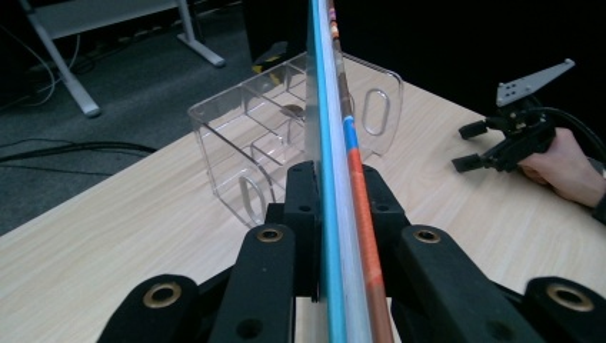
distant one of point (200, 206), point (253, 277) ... point (200, 206)
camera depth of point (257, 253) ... 6.7 centimeters
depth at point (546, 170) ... 43.5 centimeters
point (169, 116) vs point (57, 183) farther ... point (169, 116)
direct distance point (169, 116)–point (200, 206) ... 129.4 centimeters
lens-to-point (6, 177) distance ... 127.2 centimeters
